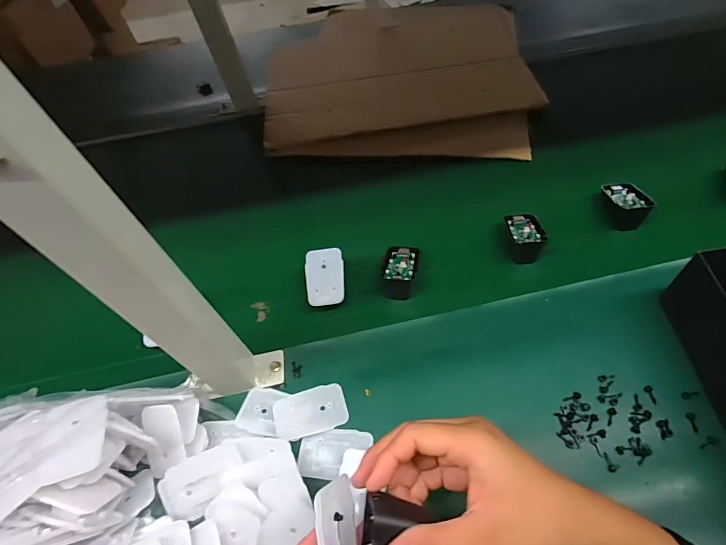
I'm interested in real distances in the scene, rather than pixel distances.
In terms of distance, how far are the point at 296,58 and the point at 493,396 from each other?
87.0 centimetres

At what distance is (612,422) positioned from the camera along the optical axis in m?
0.36

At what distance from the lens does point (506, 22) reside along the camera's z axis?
0.78m

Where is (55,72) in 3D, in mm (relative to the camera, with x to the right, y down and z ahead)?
(-842, -554, 1212)

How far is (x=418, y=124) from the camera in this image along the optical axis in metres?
0.72

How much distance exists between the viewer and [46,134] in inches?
8.95

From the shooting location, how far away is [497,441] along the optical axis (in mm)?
253

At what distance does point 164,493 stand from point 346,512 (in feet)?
0.67

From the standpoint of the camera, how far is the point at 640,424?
0.36m

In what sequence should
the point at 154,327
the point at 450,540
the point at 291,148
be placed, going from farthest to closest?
the point at 291,148
the point at 154,327
the point at 450,540

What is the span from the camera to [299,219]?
1.03m

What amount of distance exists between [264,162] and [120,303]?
30.01 inches

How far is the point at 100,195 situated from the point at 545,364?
40.3 cm

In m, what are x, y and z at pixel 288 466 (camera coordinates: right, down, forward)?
(-0.065, 0.174, 0.376)

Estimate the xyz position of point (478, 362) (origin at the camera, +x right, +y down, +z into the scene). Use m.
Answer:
(0.125, 0.096, 0.425)

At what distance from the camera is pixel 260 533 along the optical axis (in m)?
0.34

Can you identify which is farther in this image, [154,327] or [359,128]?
[359,128]

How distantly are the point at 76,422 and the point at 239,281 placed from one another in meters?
0.70

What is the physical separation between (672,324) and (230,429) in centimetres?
47.0

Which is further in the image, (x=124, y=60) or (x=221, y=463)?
(x=124, y=60)

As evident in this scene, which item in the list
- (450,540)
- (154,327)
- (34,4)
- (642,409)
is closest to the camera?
(450,540)

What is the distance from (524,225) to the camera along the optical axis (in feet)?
1.64

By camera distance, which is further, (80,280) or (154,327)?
(154,327)
